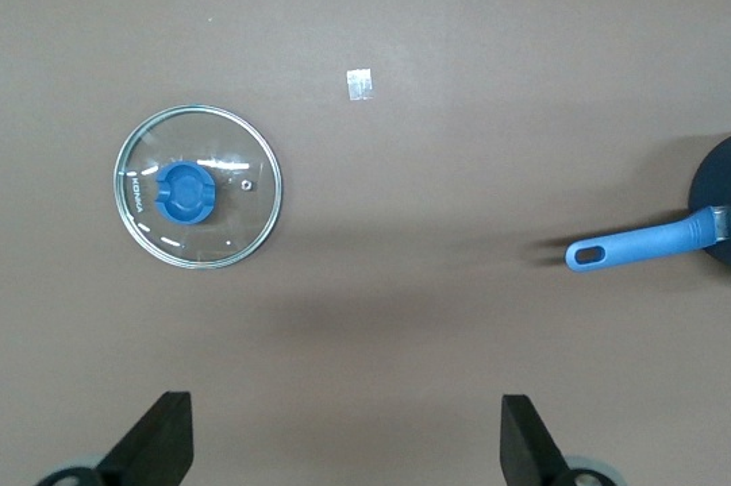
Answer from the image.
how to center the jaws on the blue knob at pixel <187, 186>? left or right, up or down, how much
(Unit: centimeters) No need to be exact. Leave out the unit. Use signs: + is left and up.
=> 18, 5
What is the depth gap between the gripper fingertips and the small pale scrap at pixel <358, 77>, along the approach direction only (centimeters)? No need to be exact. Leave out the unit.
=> 40
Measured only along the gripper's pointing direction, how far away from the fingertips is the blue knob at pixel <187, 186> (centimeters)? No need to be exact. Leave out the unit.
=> 35
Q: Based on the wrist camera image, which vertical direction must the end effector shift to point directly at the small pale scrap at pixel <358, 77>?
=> up
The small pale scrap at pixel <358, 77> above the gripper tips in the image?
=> yes
